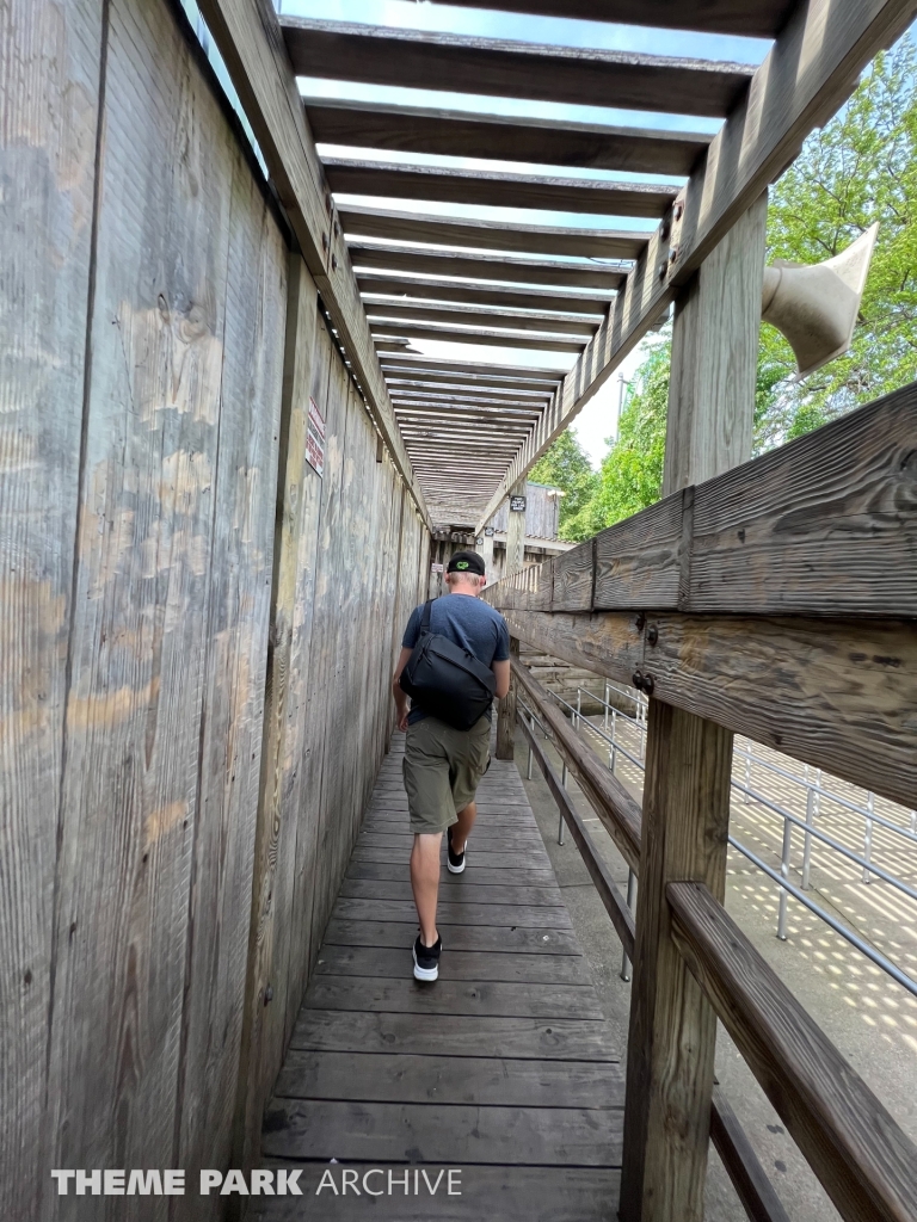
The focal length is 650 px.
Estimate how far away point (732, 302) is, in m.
1.635
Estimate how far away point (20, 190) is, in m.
0.939
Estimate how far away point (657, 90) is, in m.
1.507
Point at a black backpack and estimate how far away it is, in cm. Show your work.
Location: (447, 678)
Edge pixels: (420, 617), (477, 720)
Size in pixels = √((477 − 420)² + (720 − 617)²) = 118 px
True size ≈ 46.0 cm
Distance from the camera = focal length × true size / size in pixels = 650 × 46.0 / 118 = 253.4 cm
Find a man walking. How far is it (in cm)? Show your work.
Location: (448, 746)
Edge pixels: (422, 976), (469, 551)
Size in pixels = √((469 − 422)² + (976 − 551)²) = 428 px
True size ≈ 173.9 cm
Distance from the camera = focal length × true size / size in pixels = 650 × 173.9 / 428 = 264.1 cm
